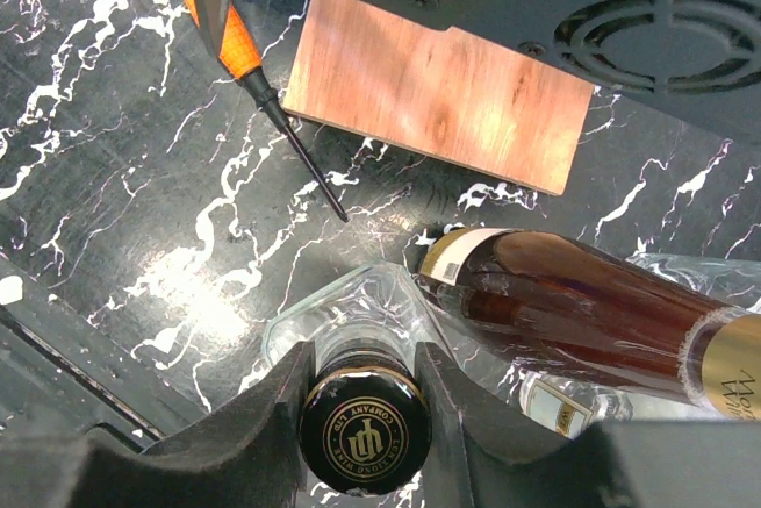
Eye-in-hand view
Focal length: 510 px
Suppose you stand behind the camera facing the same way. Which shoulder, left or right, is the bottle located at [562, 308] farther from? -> Left
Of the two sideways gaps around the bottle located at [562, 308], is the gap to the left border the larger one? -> Yes
